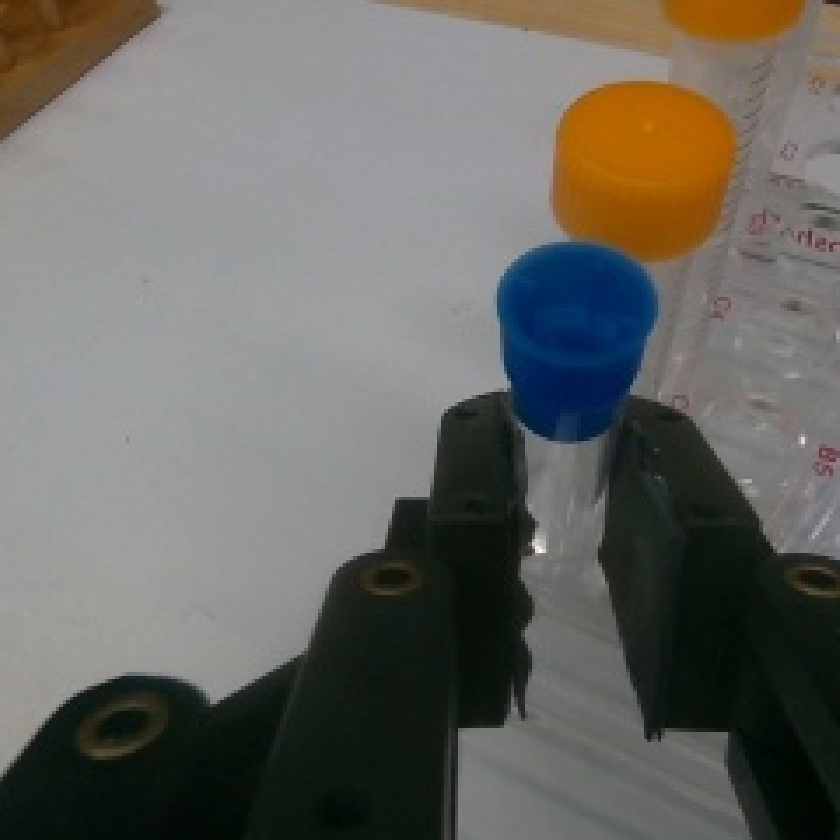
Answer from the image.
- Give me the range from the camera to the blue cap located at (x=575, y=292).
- Approximately 73 mm.
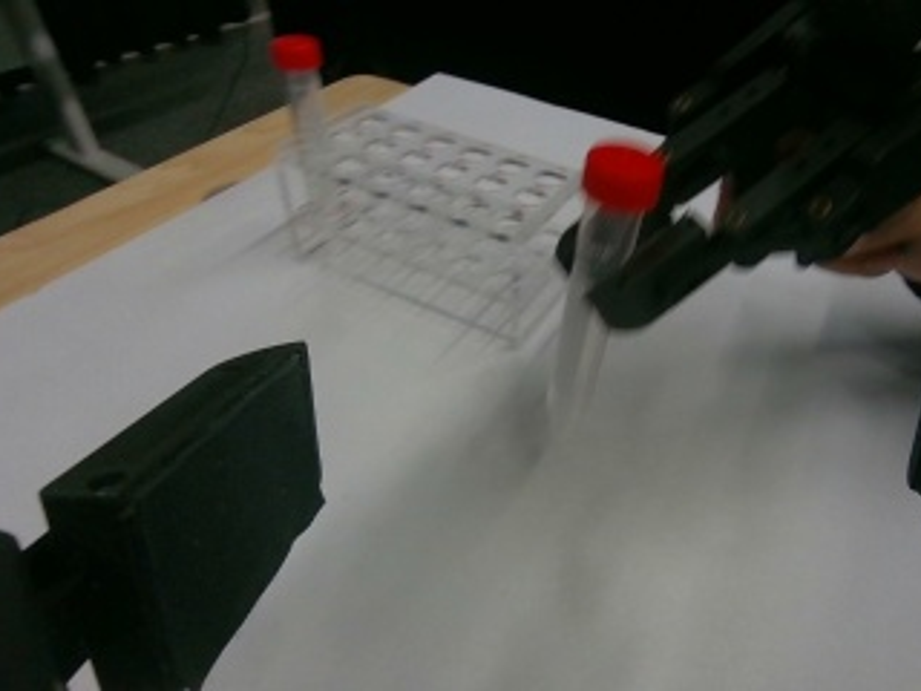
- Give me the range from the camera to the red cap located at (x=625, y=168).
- Approximately 165 mm.
